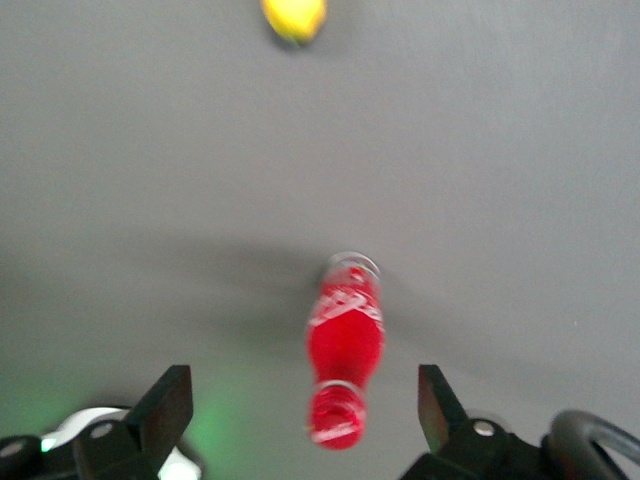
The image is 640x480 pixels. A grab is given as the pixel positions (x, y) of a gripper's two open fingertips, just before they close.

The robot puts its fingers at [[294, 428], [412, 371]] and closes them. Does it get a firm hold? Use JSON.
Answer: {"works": true}

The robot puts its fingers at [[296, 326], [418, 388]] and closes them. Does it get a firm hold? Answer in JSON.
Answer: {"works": false, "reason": "slips"}

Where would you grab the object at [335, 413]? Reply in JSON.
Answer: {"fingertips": [[284, 347], [404, 406]]}

